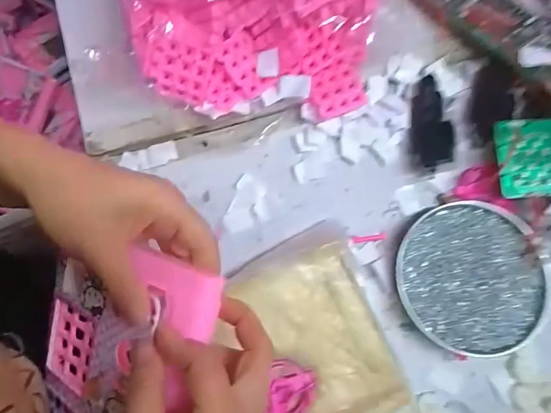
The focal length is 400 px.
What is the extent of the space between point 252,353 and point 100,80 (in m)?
0.319

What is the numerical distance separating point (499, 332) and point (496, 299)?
2.9 cm

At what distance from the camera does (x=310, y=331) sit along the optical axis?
356mm

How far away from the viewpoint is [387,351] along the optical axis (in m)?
0.355

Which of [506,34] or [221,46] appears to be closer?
[221,46]

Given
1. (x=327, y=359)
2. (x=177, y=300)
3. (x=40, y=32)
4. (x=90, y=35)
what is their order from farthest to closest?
(x=40, y=32)
(x=90, y=35)
(x=327, y=359)
(x=177, y=300)

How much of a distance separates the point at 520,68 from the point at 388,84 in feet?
0.407

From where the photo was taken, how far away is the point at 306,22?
0.370m

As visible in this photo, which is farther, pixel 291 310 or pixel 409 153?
pixel 409 153

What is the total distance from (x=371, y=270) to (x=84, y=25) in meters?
0.393

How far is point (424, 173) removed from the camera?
1.379 ft

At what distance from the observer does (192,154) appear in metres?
0.412

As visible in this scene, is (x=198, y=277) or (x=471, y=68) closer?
(x=198, y=277)

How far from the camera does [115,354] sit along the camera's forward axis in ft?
0.823

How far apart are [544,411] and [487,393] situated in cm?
5.0

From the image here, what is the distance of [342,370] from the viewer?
13.75 inches

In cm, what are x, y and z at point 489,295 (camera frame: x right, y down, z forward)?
(19.2, 8.0, 37.5)

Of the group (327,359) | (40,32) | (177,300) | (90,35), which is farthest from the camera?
(40,32)

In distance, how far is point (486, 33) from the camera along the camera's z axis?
42.3 cm

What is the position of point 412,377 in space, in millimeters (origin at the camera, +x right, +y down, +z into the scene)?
(125, 158, 378)

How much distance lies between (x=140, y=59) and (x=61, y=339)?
25.5 cm

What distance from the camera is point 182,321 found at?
9.26 inches

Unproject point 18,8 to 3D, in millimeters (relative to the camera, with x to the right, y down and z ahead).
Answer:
(-611, -471, 910)
